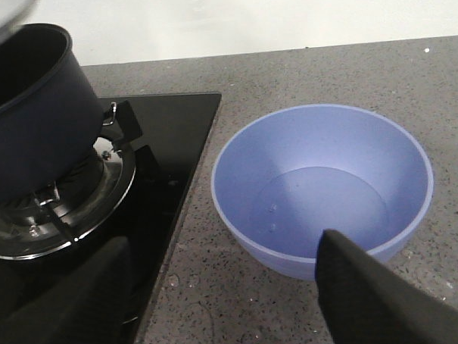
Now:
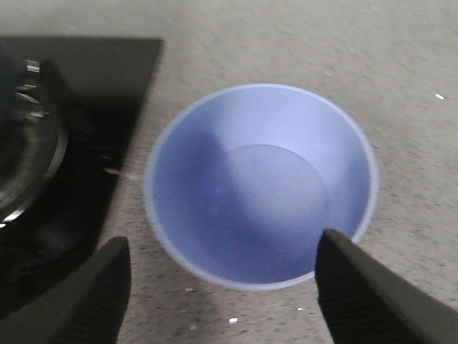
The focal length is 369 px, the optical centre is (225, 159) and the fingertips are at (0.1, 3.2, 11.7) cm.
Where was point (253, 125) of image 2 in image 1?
[306, 147]
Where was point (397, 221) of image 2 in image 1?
out of view
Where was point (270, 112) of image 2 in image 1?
[322, 133]
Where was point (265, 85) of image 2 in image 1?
[316, 105]
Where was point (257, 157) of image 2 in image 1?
[311, 178]
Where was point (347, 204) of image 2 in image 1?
[405, 212]
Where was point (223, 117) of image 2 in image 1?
[278, 138]
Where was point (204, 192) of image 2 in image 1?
[262, 209]
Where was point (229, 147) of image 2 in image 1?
[283, 169]
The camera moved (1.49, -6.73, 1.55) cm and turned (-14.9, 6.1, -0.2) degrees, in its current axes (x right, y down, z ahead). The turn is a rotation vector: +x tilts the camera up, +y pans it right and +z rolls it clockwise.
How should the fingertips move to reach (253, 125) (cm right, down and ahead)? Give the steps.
Match in image 1: (306, 147)
Lens distortion: small
Corrected for the turn = (306, 147) rotated by (14.9, -6.1, 0.2) degrees = (268, 49)
Parallax in y = 49 - 125 = -76 px
Pixels from centre = 49 - 159 = -110 px
Depth = (focal length * move down - pixels from centre * move ahead) / parallax = (369 * (-6.73) - (-110) * 1.55) / (-76) = (-2483.37 - (-170.5)) / (-76) = -2312.87 / (-76) = 30.4 cm
Right of the camera = (x - centre x) * depth / focal length = (253 - 225) * 30.4 / 369 = 2.3 cm
Down from the camera = (y - centre y) * depth / focal length = (125 - 159) * 30.4 / 369 = -2.8 cm
From the fingertips = (right, down, depth) - fingertips = (2.3, -2.8, 30.4) - (0.1, 3.2, 11.7) = (2.2, -6.0, 18.7) cm
Would closing now pinch that exact spot? no
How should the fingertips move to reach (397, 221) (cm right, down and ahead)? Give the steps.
Match in image 1: out of view, so can't triangulate
Depth ≈ 29.0 cm
Right of the camera = (x - centre x) * depth / focal length = (397 - 225) * 29.0 / 369 = 13.5 cm
Down from the camera = (y - centre y) * depth / focal length = (221 - 159) * 29.0 / 369 = 4.9 cm
From the fingertips = (right, down, depth) - fingertips = (13.5, 4.9, 29.0) - (0.1, 3.2, 11.7) = (13.4, 1.7, 17.3) cm
Would closing now pinch that exact spot? no
